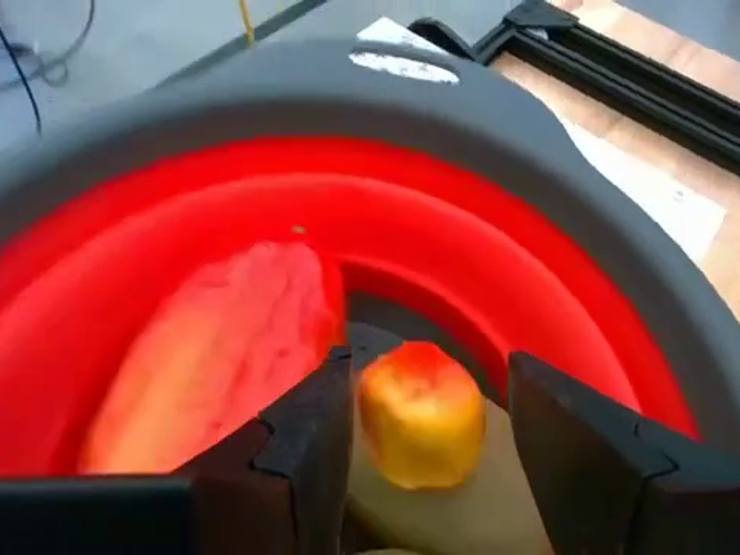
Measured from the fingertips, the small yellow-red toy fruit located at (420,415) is 13 millimeters away.
